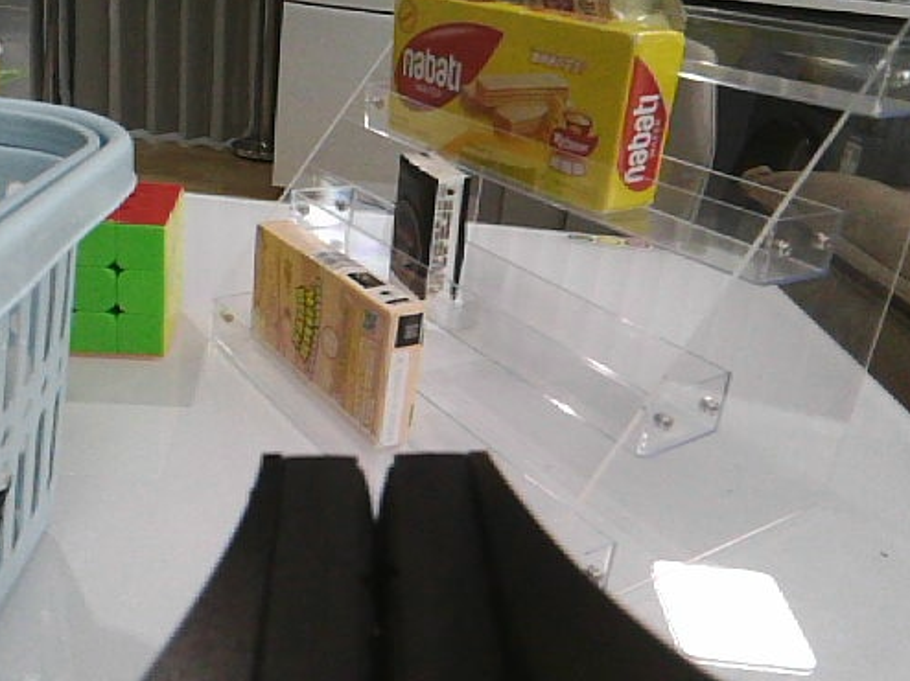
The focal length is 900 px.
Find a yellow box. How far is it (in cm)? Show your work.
Position in the image: (551, 100)
Endpoints: (514, 178), (543, 9)
Span in pixels = sqrt((543 - 514)**2 + (178 - 9)**2) = 171 px
Physical span ~ 9.2 cm
Distance = focal length * physical span / span in pixels = 900 * 9.2 / 171 = 48.4 cm
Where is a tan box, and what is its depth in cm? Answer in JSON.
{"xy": [347, 326], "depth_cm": 50.3}
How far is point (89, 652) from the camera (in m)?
0.352
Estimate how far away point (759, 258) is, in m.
0.397
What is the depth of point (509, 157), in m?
0.513
